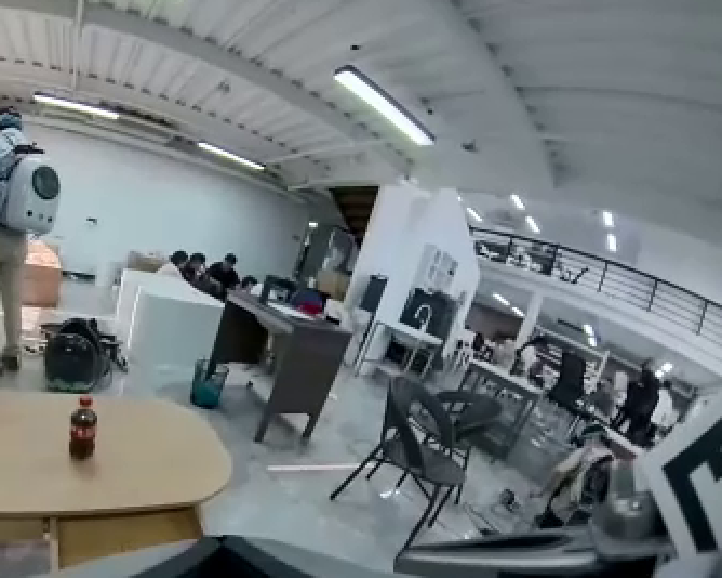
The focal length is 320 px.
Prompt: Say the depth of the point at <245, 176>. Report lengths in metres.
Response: around 5.784 m

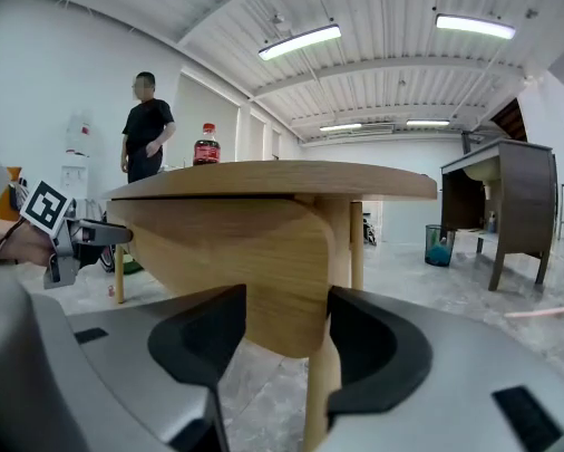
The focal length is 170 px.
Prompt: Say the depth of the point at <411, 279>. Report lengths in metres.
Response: around 0.826 m

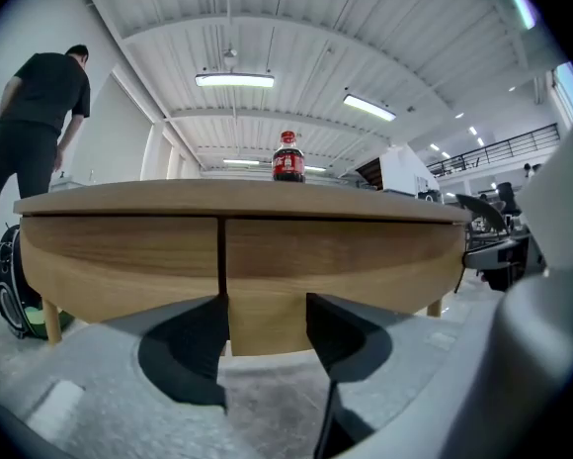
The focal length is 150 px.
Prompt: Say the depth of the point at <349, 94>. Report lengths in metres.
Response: around 1.901 m

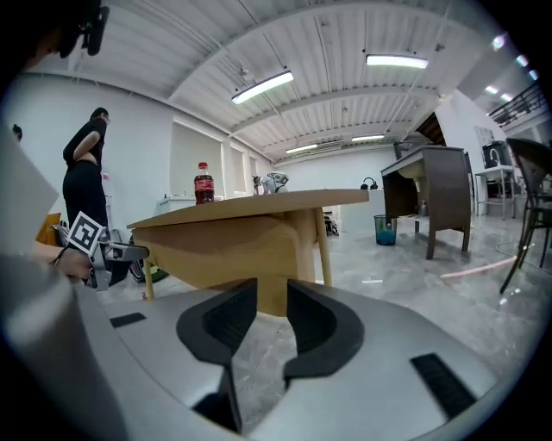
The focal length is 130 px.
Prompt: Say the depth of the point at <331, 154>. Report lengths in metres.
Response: around 4.968 m

